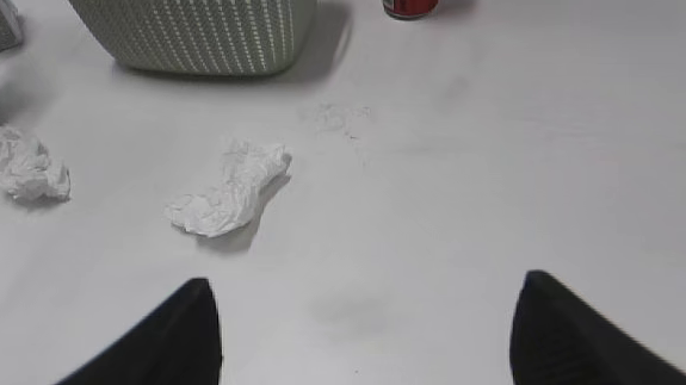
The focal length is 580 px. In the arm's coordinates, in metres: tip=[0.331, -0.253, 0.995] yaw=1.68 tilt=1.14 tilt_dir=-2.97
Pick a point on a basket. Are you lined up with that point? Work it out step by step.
Basket: at (184, 5)
Spot straight below the gripper: below the picture
Offset right in the picture ~ -0.148 m
Offset up in the picture ~ 0.347 m
Picture right, in the arm's axes = (cos(yaw), sin(yaw)) = (cos(1.68), sin(1.68)) = (-0.109, 0.994)
Picture up, in the arm's axes = (-sin(yaw), cos(yaw)) = (-0.994, -0.109)
Move = offset right * picture right + offset up * picture up = -0.148 * (-0.109, 0.994) + 0.347 * (-0.994, -0.109) = (-0.329, -0.185) m
Goal = tip + move = (0.331, -0.253) + (-0.329, -0.185) = (0.002, -0.438) m
Distance to move = sqrt((-0.329)**2 + (-0.185)**2) = 0.377 m
Lined up (within 0.02 m)? 0.377 >= 0.02, so no
